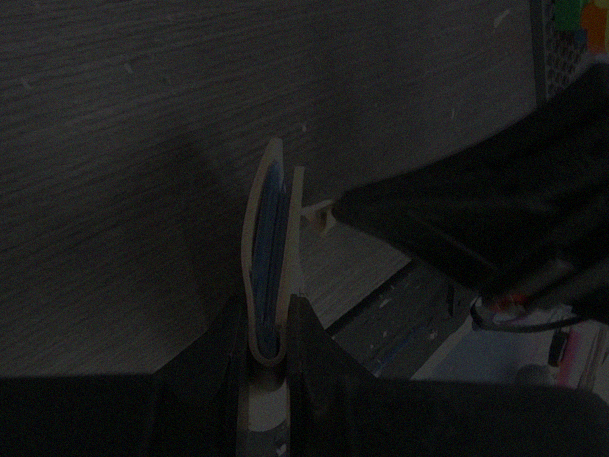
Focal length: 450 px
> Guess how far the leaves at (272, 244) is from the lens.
About 13.7 cm
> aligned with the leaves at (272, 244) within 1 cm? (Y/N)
N
